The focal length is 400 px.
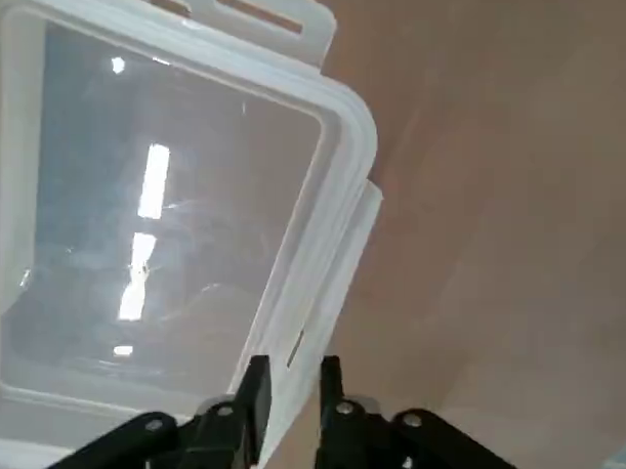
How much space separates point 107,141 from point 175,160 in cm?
3.9

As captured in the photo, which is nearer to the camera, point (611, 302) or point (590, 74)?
point (590, 74)

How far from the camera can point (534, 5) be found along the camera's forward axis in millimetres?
217

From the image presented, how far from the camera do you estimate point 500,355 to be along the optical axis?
1.101 ft

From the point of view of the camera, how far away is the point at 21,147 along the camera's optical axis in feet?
0.720

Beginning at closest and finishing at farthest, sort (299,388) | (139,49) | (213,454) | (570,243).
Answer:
(213,454) < (139,49) < (299,388) < (570,243)

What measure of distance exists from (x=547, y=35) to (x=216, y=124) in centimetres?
19.6

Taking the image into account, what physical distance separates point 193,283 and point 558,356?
31.3cm

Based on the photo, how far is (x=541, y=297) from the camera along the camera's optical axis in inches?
12.16

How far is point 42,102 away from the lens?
0.214 m

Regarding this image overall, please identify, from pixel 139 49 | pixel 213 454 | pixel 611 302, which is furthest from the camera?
pixel 611 302

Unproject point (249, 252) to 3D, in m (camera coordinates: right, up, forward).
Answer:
(-0.043, -0.012, 0.270)

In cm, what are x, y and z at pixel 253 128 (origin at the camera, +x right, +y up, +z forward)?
(-3.4, 6.1, 22.8)

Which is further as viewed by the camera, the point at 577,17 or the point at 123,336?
the point at 123,336

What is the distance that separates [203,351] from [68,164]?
6.40 inches

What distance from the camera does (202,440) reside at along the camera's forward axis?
3.71 inches

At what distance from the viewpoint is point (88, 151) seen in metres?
0.231

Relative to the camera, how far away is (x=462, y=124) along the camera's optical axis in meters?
0.245

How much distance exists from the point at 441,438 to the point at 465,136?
0.202 metres

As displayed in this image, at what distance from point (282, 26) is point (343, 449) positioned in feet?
0.681

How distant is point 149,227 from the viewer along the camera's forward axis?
0.255 meters

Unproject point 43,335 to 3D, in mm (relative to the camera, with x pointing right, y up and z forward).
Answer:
(-189, -71, 278)
